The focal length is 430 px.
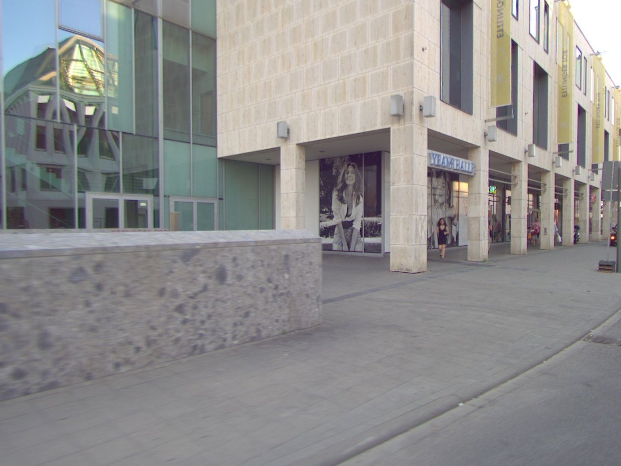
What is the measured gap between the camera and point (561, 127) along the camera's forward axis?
915 inches

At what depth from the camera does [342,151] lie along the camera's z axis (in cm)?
1807

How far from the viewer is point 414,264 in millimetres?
12522

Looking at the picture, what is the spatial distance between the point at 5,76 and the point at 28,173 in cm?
4459

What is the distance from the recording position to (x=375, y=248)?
57.3ft

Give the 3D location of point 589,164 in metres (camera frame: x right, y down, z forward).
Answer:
(20.07, -4.75, 30.14)

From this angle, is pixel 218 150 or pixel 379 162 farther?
pixel 218 150

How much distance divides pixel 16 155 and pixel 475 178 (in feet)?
138

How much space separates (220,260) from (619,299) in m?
8.18

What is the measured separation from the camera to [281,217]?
16294 mm

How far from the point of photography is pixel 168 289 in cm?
481

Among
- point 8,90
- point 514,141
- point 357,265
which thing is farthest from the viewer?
point 514,141

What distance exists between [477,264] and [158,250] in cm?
1216

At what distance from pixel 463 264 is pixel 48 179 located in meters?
38.1

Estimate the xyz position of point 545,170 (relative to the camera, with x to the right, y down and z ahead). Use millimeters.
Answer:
(13087, -3333, 23461)

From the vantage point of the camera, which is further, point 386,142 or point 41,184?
point 41,184

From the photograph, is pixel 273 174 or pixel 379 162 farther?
pixel 273 174

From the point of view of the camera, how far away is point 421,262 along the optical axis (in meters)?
12.7

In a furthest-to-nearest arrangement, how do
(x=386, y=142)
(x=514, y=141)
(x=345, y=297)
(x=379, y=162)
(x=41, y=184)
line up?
1. (x=41, y=184)
2. (x=514, y=141)
3. (x=379, y=162)
4. (x=386, y=142)
5. (x=345, y=297)

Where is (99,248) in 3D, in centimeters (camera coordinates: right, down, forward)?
(-203, 14, 428)

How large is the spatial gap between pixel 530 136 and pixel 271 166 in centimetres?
1256

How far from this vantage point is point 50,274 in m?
4.00

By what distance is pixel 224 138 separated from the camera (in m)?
18.8
